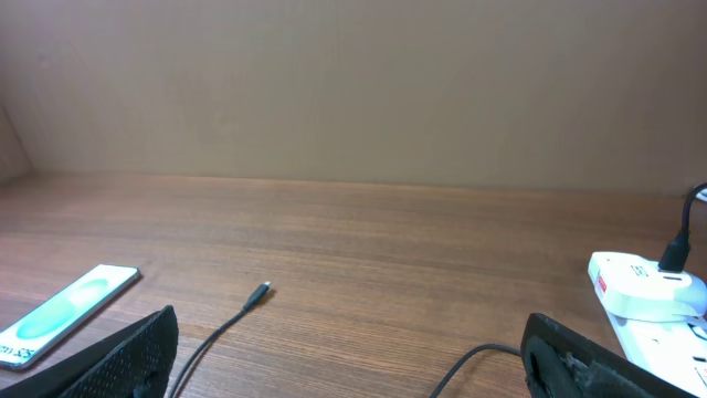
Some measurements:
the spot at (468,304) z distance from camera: 36.0 cm
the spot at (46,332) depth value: 35.4 cm
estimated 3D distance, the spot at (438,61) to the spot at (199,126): 46.4 cm
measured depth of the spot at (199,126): 70.3 cm
